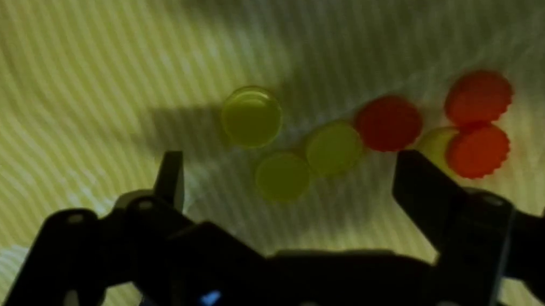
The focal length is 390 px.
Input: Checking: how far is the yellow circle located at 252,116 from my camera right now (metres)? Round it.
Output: ~0.20 metres
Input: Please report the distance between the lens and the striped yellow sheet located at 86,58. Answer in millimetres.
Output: ~203 millimetres
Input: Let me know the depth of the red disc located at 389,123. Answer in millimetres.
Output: ~206 millimetres
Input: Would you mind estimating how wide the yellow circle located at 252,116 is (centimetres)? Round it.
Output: ~3 centimetres
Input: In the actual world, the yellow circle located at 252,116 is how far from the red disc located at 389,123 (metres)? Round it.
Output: ~0.07 metres
